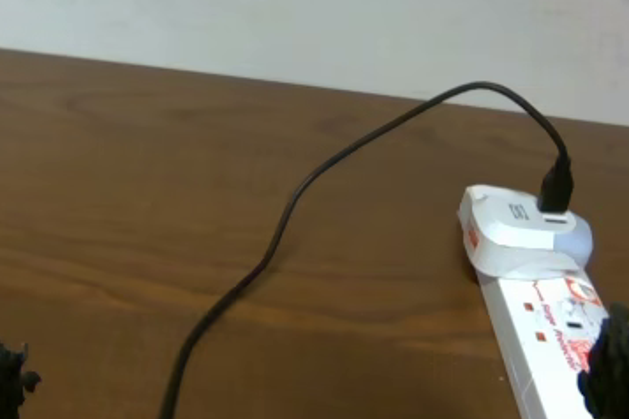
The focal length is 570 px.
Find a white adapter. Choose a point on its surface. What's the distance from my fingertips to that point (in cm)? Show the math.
Where the fingertips would meet: pixel (286, 388), depth ~ 9.5 cm
White adapter: pixel (529, 249), depth ~ 32.4 cm
Ahead = object depth - fingertip depth = 32.4 - 9.5 = 22.9 cm
Right of the fingertips ~ 13.8 cm
Down from the fingertips ~ 0.5 cm
Total distance = sqrt(ahead**2 + right**2 + down**2) = sqrt(22.9**2 + 13.8**2 + 0.5**2) = 26.7 cm
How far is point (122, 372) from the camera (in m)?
0.286
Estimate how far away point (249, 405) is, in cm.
27.6
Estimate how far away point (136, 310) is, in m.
0.322
